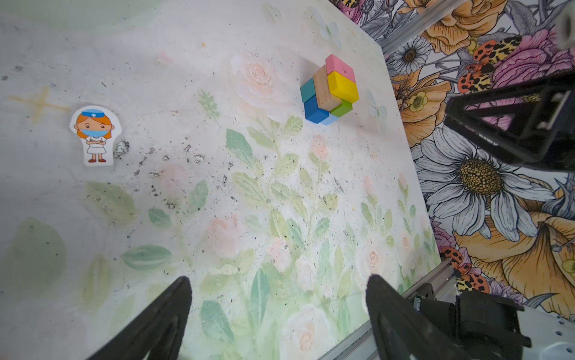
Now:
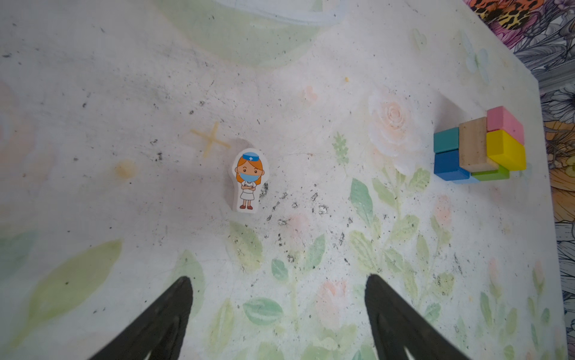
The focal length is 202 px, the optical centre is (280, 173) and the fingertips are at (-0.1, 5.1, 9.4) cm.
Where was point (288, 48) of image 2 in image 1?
[128, 15]
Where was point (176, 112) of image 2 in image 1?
out of view
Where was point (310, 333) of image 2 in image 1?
[206, 265]
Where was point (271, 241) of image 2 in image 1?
[144, 193]
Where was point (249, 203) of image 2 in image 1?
[101, 156]
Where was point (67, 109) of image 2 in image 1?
out of view
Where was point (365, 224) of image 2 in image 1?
[247, 165]
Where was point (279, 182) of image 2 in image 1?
[142, 139]
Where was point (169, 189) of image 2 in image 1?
out of view
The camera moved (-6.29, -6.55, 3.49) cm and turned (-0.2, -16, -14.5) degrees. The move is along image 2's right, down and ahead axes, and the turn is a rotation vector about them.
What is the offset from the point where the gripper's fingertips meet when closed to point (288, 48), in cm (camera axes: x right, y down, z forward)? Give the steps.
Same point in image 1: (128, 15)
Lens distortion: small
With the camera's turn undone = (128, 15) rotated by (0.2, 16, 14.5) degrees = (238, 11)
Disparity in x = 238 − 288 = -50 px
Pixels from centre = 238 − 280 = -42 px
Depth = (focal length × move right − pixels from centre × move ahead) / disparity = (202 × (-6.29) − (-42) × 3.49) / (-50) = (-1270.58 − (-146.58)) / (-50) = -1124 / (-50) = 22.5 cm
Right of the camera ≈ 0.9 cm
Down from the camera ≈ -12.9 cm
Offset = (right, down, depth) − fingertips = (0.9, -12.9, 22.5) − (-0.1, 5.1, 9.4) = (1.0, -18.0, 13.1) cm
Between the fingers? no
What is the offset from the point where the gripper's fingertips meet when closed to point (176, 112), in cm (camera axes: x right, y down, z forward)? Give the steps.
Same point in image 1: out of view, so can't triangulate
Depth by eye ≈ 16.2 cm
Right of the camera ≈ -8.3 cm
Down from the camera ≈ -4.5 cm
Offset = (right, down, depth) − fingertips = (-8.3, -4.5, 16.2) − (-0.1, 5.1, 9.4) = (-8.2, -9.6, 6.8) cm
Between the fingers? no
